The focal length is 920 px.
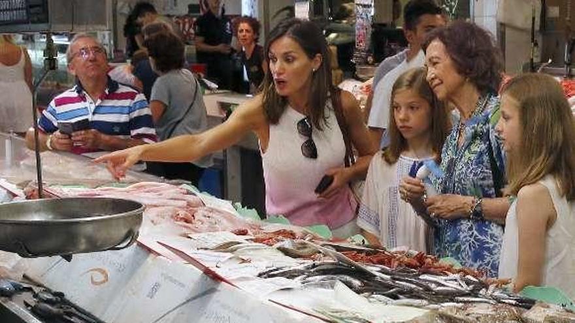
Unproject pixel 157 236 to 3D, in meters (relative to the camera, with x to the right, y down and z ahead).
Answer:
(-0.42, 0.24, 2.94)

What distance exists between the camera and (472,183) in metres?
3.43

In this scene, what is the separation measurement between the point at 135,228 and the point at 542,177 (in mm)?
1408

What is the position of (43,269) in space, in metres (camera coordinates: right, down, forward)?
(-0.84, 0.38, 3.17)

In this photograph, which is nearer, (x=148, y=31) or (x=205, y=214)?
(x=205, y=214)

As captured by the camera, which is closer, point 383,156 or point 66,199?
point 66,199

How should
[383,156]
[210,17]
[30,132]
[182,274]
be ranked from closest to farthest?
[182,274], [383,156], [30,132], [210,17]

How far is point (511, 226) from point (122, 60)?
24.4 ft

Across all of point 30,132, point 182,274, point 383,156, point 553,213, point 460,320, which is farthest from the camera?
point 30,132

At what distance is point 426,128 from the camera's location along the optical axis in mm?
3854

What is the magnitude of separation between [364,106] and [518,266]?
3.81 metres

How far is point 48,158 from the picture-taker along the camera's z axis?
4.62 metres

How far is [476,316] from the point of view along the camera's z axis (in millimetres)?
2045

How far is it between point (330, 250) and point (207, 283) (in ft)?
1.37

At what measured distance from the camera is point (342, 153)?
4117 millimetres

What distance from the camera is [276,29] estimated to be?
4164mm

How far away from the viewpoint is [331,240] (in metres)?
3.03

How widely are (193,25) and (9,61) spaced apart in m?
3.67

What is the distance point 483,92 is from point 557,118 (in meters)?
0.58

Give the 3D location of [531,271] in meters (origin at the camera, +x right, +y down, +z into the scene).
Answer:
(0.78, 0.35, 2.92)

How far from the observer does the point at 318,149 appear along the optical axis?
4.06m

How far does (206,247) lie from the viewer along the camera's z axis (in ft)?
8.95

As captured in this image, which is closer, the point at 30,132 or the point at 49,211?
the point at 49,211
